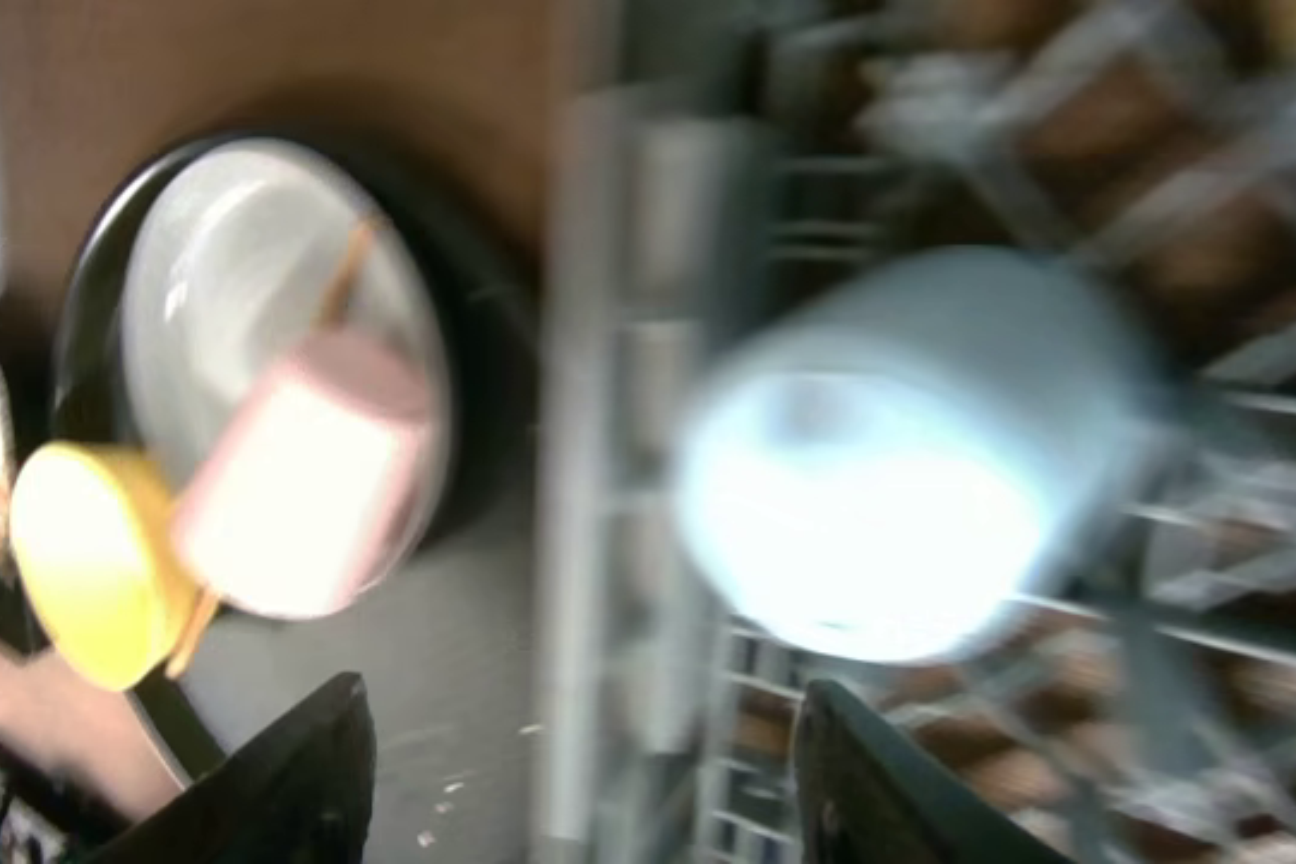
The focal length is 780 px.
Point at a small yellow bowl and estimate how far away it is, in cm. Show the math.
Pixel: (111, 589)
Edges: (69, 444), (137, 679)
Apparent span = sqrt((137 - 69)**2 + (679 - 444)**2) = 245 px
Real span ~ 11.6 cm
Depth = focal length * real span / apparent span = 780 * 11.6 / 245 = 36.9 cm
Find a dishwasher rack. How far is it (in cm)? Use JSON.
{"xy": [1172, 764], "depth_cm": 13.1}
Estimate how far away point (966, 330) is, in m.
0.126
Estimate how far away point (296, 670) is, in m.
0.381
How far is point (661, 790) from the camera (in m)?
0.228
